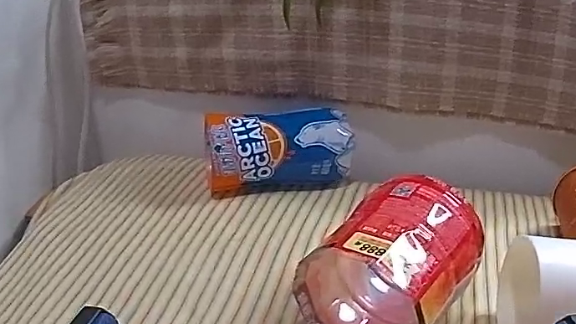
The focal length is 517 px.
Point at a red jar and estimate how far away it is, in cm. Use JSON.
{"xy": [394, 276], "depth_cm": 24.1}
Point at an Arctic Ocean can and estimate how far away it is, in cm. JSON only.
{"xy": [276, 151], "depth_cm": 41.2}
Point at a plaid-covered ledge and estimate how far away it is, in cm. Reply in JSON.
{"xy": [410, 42], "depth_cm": 42.0}
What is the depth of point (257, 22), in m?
0.429
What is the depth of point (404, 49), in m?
0.423
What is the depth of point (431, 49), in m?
0.420
